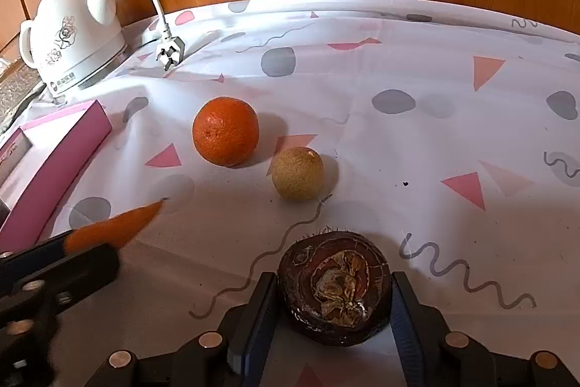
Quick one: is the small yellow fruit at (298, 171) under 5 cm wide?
Yes
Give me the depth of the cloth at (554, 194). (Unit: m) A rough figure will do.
0.14
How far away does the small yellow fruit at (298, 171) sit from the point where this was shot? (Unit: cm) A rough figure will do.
15
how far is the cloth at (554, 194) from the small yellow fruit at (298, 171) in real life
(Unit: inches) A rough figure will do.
6
